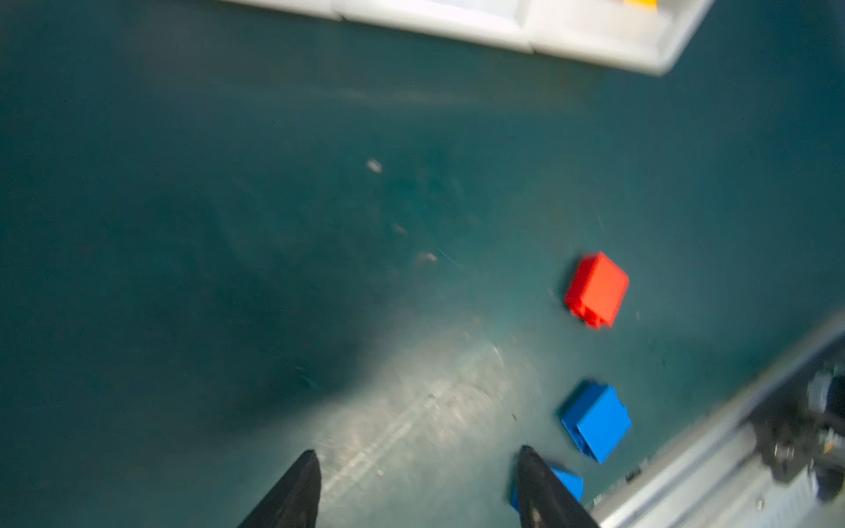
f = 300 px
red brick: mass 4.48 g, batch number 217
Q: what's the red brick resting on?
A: the dark green table surface
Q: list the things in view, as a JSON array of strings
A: ["red toy brick", "blue toy brick", "blue toy brick", "white tray or bin with compartments", "dark green table surface", "black gripper fingers", "metal rail"]
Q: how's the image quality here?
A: It's fairly soft and blurry, with dark areas on the left and a patch of glare on the surface near the bottom.
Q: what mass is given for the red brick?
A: 4.48 g
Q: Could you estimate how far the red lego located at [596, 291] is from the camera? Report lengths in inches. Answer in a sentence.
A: It's roughly 8.1 inches from the lens.
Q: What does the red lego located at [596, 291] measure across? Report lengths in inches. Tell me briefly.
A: 1.5 inches or so.
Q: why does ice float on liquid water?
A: Ice is less dense than liquid water because its molecules are spaced further apart in the crystal.
